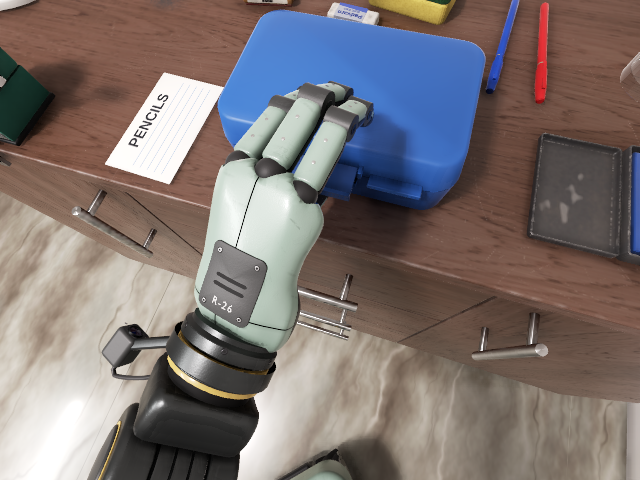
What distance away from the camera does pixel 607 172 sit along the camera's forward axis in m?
0.318

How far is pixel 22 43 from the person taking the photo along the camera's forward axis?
0.424m

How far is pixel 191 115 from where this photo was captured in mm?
368

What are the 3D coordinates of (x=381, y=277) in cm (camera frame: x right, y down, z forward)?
(7.2, 4.4, 40.6)

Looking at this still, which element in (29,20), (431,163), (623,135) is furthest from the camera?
(29,20)

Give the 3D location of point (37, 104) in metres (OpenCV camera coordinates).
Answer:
(-0.308, -0.148, 0.375)

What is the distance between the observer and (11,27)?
0.436 metres

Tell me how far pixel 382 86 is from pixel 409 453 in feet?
3.162

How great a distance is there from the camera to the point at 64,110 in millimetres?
383

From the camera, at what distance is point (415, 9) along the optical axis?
0.392m

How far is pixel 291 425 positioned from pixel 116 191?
0.806m

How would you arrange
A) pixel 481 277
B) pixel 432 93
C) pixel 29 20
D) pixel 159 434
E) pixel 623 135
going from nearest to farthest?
pixel 159 434, pixel 432 93, pixel 481 277, pixel 623 135, pixel 29 20

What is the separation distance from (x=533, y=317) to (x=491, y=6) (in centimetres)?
35.7

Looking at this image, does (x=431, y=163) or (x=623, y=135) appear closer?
(x=431, y=163)

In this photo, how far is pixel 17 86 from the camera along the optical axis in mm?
352

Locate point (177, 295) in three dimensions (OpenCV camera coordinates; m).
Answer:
(-0.458, 0.178, 1.106)

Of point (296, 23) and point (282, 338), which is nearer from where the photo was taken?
point (282, 338)

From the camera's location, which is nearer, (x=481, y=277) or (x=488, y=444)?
(x=481, y=277)

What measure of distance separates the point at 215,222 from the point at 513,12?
1.376ft

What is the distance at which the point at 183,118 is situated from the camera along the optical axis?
0.367m

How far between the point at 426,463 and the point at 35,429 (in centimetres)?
110.2

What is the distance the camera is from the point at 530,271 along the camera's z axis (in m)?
0.292

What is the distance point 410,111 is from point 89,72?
376mm
